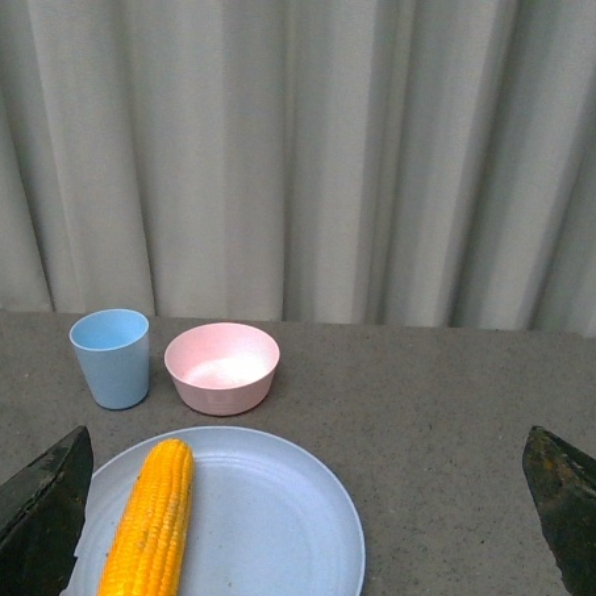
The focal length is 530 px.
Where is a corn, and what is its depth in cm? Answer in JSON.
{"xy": [138, 584], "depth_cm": 32.1}
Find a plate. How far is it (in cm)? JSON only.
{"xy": [275, 542], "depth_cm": 40.0}
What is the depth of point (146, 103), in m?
0.585
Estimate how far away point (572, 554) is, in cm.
8.6
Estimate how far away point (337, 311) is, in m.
0.699
